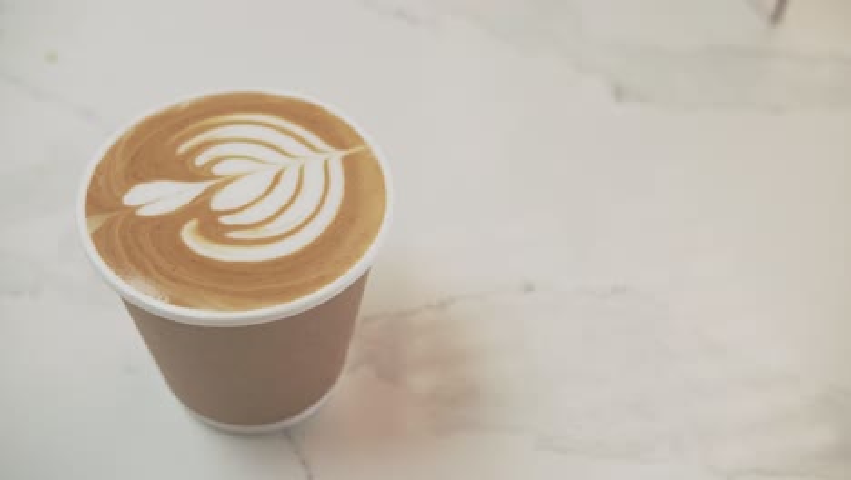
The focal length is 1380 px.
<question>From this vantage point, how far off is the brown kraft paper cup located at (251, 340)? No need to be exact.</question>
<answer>about 402 mm</answer>
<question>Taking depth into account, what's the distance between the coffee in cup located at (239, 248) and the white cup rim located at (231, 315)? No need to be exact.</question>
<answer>about 26 mm</answer>
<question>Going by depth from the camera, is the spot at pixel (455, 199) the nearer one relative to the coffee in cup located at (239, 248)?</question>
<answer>no</answer>
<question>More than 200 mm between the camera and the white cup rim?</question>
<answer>yes</answer>
